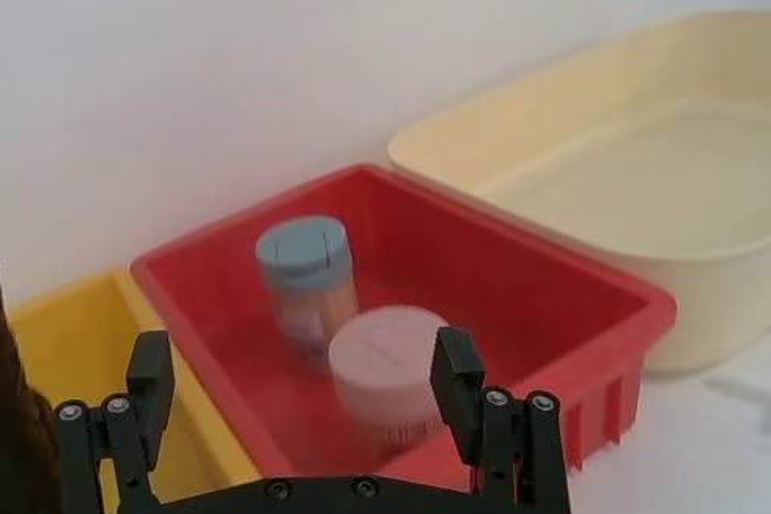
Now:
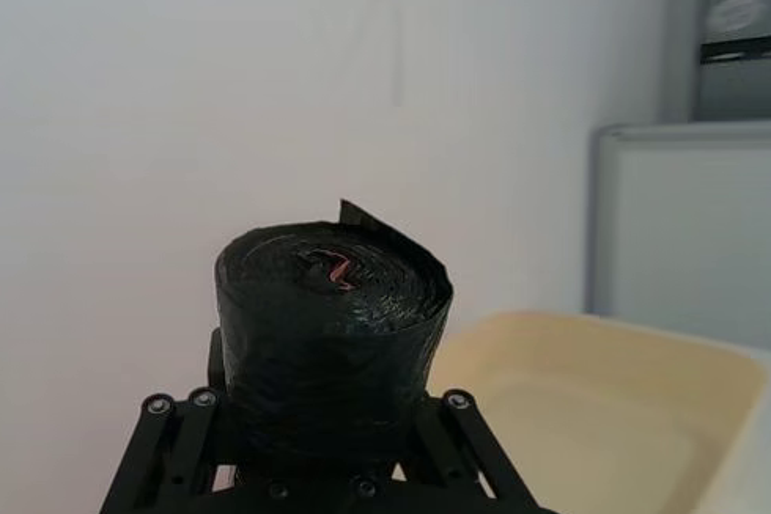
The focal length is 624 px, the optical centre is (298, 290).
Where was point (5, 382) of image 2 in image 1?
[87, 57]
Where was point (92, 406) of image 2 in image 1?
[176, 93]
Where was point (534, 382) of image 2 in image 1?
[705, 110]
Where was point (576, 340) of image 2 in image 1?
out of view
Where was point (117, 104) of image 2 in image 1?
out of view
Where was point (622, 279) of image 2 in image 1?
out of view
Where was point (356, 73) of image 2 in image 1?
out of view
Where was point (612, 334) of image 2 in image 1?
out of view
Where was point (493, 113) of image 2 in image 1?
out of view
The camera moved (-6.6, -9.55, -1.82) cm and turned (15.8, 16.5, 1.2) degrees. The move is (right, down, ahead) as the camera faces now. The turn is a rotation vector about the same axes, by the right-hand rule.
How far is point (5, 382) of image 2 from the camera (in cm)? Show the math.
In image 1: (87, 57)
Lens distortion: small
Without the rotation = (87, 57) rotated by (-15.8, -16.5, -1.2) degrees = (-123, 226)
Parallax in y = 226 − 382 = -156 px
Pixels from centre = 226 − 290 = -64 px
Depth = (focal length × move down − pixels from centre × move ahead) / parallax = (624 × (-9.55) − (-64) × (-1.82)) / (-156) = (-5959.2 − 116.48) / (-156) = -6075.68 / (-156) = 38.9 cm
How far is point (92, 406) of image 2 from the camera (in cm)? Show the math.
In image 1: (176, 93)
Lens distortion: small
Without the rotation = (176, 93) rotated by (-15.8, -16.5, -1.2) degrees = (-20, 266)
Parallax in y = 266 − 406 = -140 px
Pixels from centre = 266 − 290 = -24 px
Depth = (focal length × move down − pixels from centre × move ahead) / parallax = (624 × (-9.55) − (-24) × (-1.82)) / (-140) = (-5959.2 − 43.68) / (-140) = -6002.88 / (-140) = 42.9 cm
